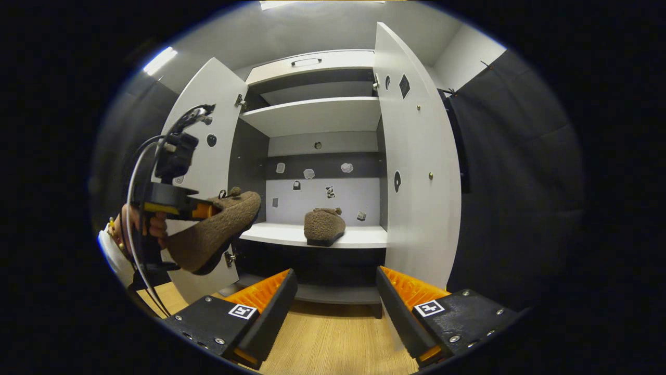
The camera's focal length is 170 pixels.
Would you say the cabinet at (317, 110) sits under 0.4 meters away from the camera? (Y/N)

N

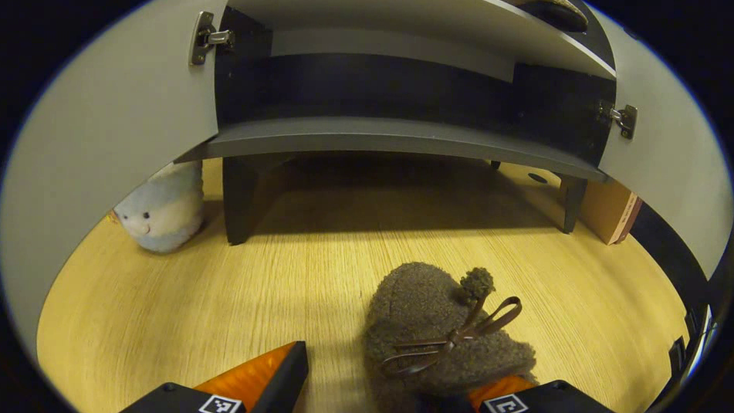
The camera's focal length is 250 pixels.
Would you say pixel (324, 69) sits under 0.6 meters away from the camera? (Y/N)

Y

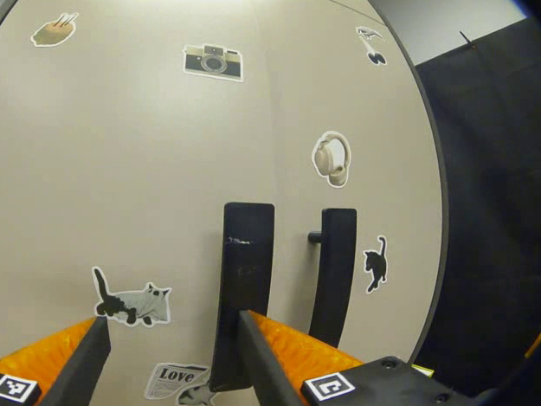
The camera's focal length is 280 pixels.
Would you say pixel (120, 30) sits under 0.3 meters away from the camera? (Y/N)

Y

